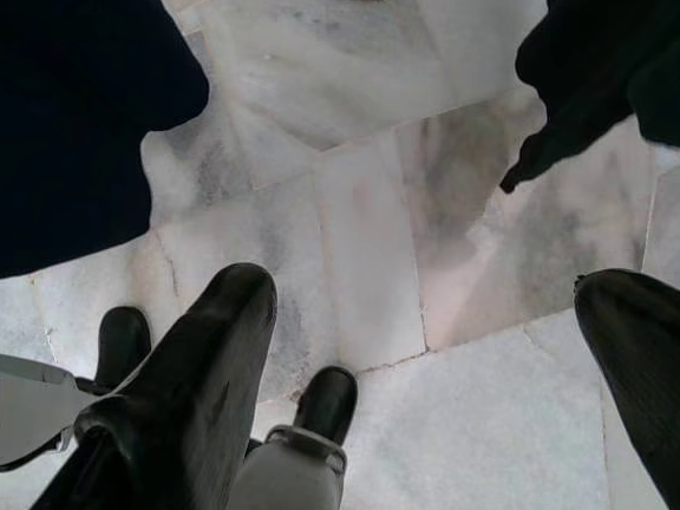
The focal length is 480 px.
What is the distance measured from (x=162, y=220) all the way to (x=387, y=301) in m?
0.343

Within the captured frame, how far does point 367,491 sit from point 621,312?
0.637 metres

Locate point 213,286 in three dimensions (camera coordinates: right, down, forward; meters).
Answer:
(-0.024, 0.006, 0.089)

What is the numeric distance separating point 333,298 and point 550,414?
32.9 centimetres

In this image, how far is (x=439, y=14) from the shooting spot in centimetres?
68.0

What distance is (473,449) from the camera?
63.3cm

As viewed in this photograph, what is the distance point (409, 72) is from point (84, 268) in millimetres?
547

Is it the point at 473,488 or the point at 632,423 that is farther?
the point at 473,488

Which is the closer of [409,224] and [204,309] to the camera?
[204,309]

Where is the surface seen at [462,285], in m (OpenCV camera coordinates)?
(0.168, 0.041, 0.649)

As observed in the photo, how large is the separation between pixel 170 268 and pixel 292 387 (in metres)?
0.241

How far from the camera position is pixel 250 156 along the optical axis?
0.685 m

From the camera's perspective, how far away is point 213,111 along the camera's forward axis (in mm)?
696

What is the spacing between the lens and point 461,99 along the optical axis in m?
0.667

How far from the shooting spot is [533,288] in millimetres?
642

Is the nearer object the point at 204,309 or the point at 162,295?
the point at 204,309

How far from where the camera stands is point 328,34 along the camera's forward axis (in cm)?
69.2

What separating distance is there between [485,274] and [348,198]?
21.6 cm

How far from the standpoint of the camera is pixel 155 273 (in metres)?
0.683

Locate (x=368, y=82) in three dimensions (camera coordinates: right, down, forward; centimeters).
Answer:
(4.2, -25.1, 68.1)

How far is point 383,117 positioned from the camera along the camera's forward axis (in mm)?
675
